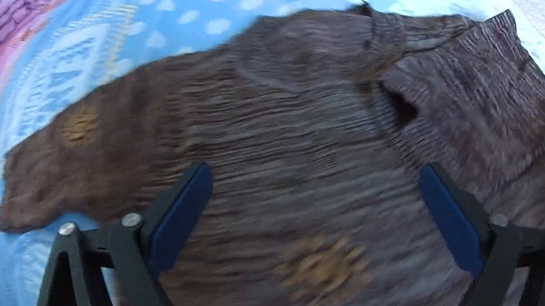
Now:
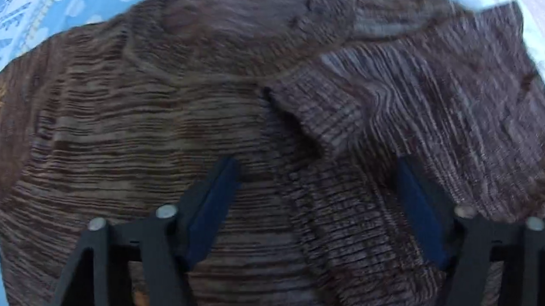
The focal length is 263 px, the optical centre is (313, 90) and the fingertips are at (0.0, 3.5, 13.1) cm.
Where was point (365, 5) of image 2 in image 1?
[409, 28]
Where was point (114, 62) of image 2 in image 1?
[230, 81]
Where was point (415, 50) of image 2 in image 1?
[448, 54]
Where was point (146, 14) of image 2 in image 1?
[249, 44]
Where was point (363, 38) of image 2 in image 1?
[413, 51]
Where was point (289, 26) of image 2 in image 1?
[364, 47]
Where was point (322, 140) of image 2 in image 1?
[415, 105]
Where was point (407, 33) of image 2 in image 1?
[439, 44]
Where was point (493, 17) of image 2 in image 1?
[493, 24]
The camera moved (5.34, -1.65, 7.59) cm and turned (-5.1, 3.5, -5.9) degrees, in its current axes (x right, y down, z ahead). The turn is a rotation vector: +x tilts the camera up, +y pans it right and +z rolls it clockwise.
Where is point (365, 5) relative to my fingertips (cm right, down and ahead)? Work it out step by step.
Same point in image 1: (409, 28)
Lens distortion: too large to triangulate
Depth ~ 17.2 cm
Right of the camera ~ 3.6 cm
Down from the camera ~ -5.8 cm
Offset = (right, down, depth) - fingertips = (3.6, -5.8, 17.2) - (0.0, 3.5, 13.1) = (3.6, -9.3, 4.1) cm
Would the fingertips close on that exact spot? no
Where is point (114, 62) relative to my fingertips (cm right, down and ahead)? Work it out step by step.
Same point in image 1: (230, 81)
Lens distortion: too large to triangulate
Depth ~ 14.1 cm
Right of the camera ~ -13.5 cm
Down from the camera ~ -1.9 cm
Offset = (right, down, depth) - fingertips = (-13.5, -1.9, 14.1) - (0.0, 3.5, 13.1) = (-13.5, -5.4, 1.0) cm
Would the fingertips close on that exact spot? no
